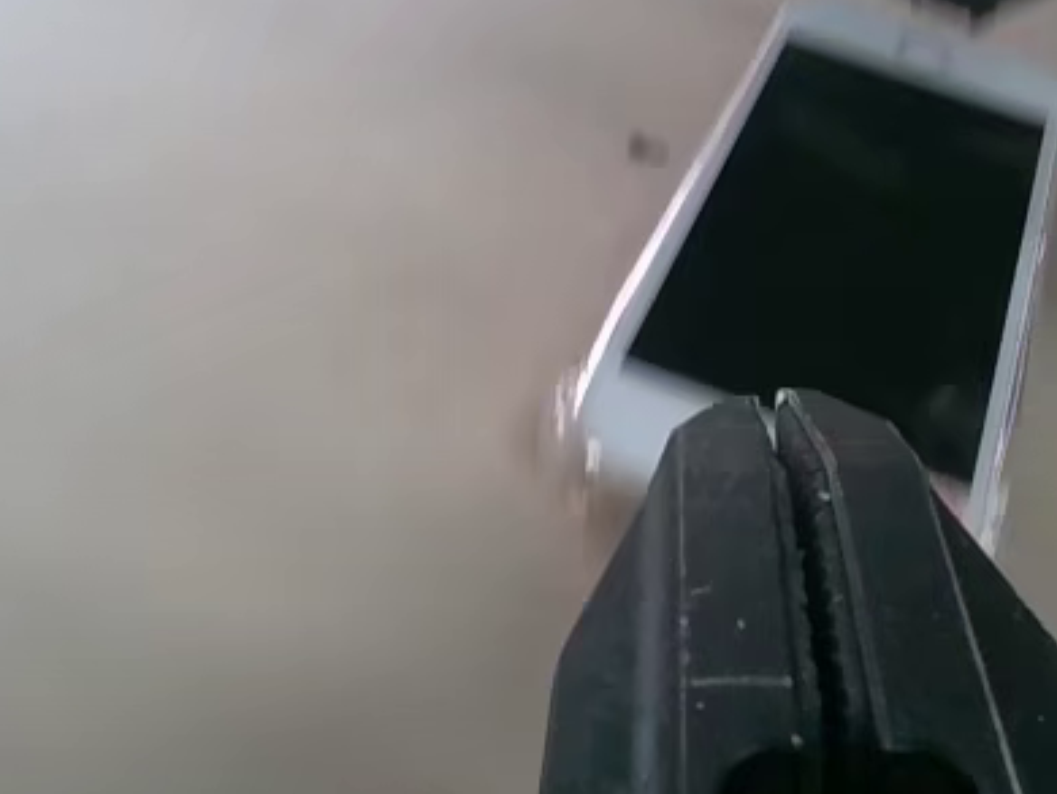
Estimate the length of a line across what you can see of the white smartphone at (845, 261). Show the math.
Real size ≈ 6.0 cm
Edges: (657, 232), (1034, 291)
Apparent size = √((1034 − 657)² + (291 − 232)²) = 382 px
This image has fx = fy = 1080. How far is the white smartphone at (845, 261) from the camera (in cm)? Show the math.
Distance from the camera = focal length × real size ÷ apparent size = 1080 × 6.0 ÷ 382 = 17.0 cm
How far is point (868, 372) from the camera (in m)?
0.150
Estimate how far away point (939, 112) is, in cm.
19.5
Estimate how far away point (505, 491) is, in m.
0.137
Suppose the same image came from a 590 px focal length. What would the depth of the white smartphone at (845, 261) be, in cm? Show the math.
Distance from the camera = focal length × real size ÷ apparent size = 590 × 6.0 ÷ 382 = 9.3 cm
